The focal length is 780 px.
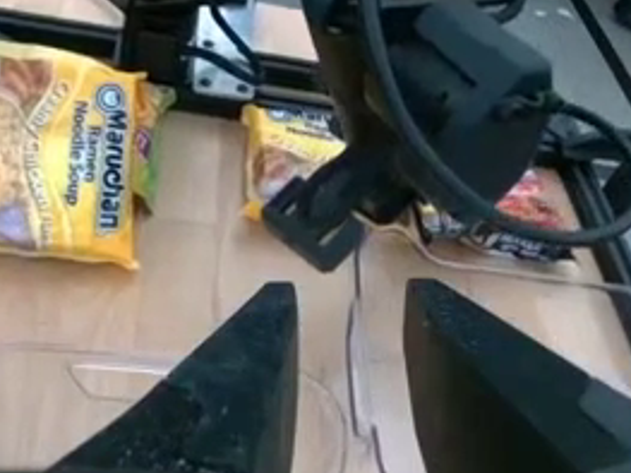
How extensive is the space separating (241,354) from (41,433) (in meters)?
0.369

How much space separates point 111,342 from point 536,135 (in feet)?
0.880

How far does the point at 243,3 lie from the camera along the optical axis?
0.697 metres

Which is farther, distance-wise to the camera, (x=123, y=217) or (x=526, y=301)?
(x=526, y=301)

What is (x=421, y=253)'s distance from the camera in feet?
1.890

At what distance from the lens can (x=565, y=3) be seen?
289.6cm

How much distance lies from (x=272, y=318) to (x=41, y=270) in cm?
42.0

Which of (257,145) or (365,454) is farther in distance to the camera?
(257,145)

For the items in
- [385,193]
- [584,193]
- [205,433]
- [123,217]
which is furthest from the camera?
[584,193]

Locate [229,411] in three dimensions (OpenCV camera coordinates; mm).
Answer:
(-8, 15, 68)

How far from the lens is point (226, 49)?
631 mm

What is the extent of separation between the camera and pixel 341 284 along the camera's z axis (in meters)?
0.536

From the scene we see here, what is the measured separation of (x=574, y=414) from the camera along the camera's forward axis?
69mm

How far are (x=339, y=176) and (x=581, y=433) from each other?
1.231ft

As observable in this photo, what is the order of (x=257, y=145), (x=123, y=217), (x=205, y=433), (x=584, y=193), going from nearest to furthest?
(x=205, y=433), (x=123, y=217), (x=257, y=145), (x=584, y=193)

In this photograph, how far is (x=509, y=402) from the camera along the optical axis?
7.2 cm

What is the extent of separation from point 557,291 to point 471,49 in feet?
1.040

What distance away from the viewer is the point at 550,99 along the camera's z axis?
0.330 meters

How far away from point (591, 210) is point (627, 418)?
2.006 ft

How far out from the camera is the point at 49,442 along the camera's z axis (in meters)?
0.407

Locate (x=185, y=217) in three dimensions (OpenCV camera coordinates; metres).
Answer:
(-0.091, -0.014, 0.538)

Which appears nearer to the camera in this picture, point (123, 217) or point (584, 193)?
point (123, 217)

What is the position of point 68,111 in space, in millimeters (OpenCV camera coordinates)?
(-159, -80, 482)
